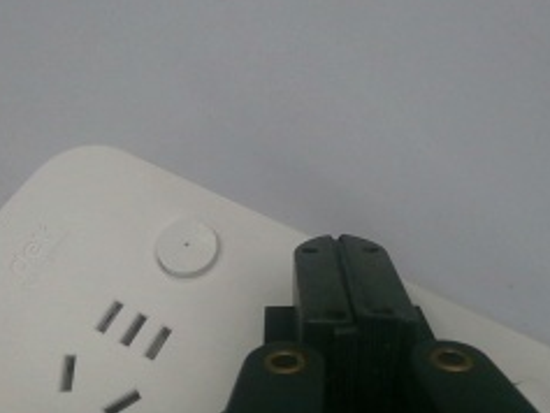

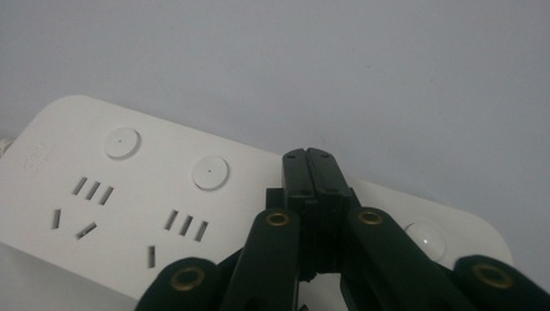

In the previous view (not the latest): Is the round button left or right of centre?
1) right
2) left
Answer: 2)
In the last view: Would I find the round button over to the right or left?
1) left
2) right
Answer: 1)
